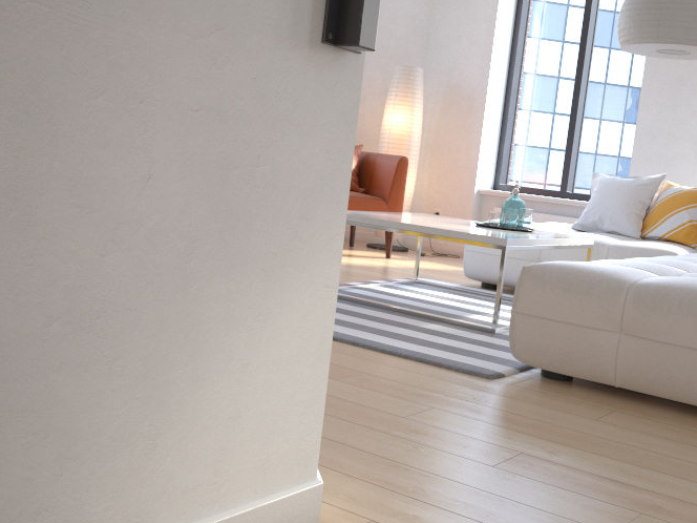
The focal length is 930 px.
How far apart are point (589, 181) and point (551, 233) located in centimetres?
299

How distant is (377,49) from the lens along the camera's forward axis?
812 cm

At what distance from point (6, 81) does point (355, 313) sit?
10.8 ft

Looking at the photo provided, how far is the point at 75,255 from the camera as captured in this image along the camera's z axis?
4.10 ft

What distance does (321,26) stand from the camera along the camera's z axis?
1.60 metres

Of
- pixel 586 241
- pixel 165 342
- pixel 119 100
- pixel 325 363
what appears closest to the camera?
pixel 119 100

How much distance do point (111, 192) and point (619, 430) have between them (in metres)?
2.03

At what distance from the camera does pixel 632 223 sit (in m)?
5.95

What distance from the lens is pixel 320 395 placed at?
1.78 m

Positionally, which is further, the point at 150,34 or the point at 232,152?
the point at 232,152

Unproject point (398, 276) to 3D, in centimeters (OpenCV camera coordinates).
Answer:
(32, 10, 608)

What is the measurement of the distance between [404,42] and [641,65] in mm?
2011

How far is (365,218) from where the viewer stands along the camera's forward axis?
15.2ft

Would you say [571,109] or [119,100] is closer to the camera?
[119,100]

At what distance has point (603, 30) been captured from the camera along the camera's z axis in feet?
25.4

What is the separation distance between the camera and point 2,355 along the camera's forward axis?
3.88ft

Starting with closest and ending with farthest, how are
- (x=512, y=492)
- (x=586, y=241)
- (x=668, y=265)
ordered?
(x=512, y=492) < (x=668, y=265) < (x=586, y=241)

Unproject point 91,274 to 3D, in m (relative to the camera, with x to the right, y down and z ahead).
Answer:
(-0.35, 0.02, 1.28)

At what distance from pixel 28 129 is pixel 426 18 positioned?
7353 millimetres

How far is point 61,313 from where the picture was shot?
1247 mm

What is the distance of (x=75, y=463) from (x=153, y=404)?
0.15 m

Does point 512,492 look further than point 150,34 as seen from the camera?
Yes

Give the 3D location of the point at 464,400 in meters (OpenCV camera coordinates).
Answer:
(0.37, 0.44, 2.98)
